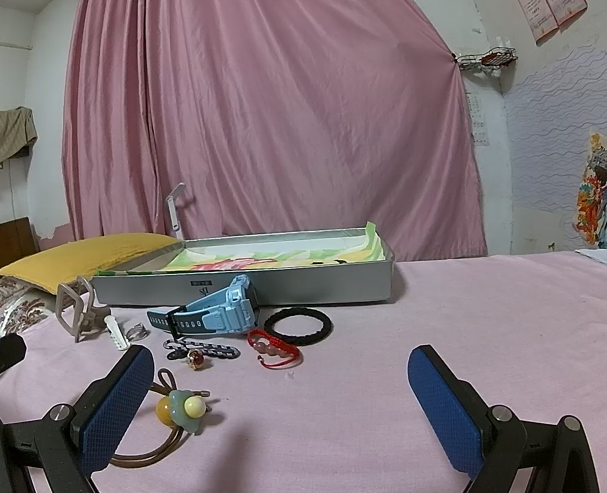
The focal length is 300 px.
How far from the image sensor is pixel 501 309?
0.737 feet

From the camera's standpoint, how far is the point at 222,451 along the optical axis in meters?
0.117

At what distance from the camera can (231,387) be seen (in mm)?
169

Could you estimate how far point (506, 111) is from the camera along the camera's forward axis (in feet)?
3.780

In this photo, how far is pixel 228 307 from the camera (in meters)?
0.219

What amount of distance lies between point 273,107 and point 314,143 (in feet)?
0.876

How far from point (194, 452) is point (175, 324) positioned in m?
0.131

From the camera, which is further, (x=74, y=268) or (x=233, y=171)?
(x=233, y=171)

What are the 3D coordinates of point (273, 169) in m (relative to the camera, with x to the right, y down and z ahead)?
(-0.140, -0.369, 1.414)

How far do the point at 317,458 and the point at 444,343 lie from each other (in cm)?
12.8

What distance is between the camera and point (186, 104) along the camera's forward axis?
4.601 ft

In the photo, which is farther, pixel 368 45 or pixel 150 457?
pixel 368 45

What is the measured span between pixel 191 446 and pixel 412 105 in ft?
4.724

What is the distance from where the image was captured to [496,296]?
25.2 centimetres

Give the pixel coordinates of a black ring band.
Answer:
(298, 324)

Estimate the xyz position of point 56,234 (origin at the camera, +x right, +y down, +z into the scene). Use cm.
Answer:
(-198.2, -13.3, 182.7)

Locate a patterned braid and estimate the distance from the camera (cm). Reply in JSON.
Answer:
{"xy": [205, 352], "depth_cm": 20.4}

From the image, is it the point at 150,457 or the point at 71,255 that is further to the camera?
the point at 71,255

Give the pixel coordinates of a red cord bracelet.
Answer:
(274, 349)

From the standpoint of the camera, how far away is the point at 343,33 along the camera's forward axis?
3.844ft
